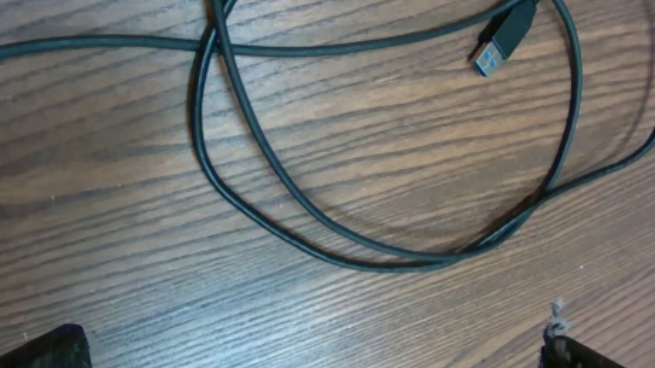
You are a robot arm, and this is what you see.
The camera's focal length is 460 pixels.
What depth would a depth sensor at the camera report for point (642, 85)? about 273 mm
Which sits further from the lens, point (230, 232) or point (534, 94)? point (534, 94)
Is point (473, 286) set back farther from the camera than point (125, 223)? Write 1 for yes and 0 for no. 1
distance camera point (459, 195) about 243 mm
